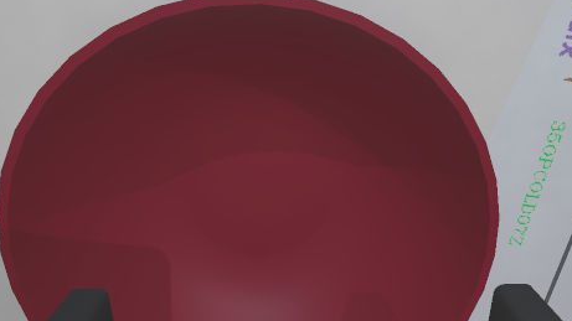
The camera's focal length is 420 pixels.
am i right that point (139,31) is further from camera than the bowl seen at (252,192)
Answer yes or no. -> No
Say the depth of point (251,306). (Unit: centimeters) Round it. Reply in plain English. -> Point (251,306) appears at a camera distance of 19 centimeters.
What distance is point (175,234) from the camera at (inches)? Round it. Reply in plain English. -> From where the picture was taken, point (175,234) is about 7 inches away.
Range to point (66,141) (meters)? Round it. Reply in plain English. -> Looking through the camera, point (66,141) is about 0.14 meters away.
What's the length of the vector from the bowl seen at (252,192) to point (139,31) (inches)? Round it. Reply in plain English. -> The bowl seen at (252,192) and point (139,31) are 3 inches apart.
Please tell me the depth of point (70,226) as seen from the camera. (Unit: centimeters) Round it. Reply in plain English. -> The camera sees point (70,226) at a depth of 15 centimeters.
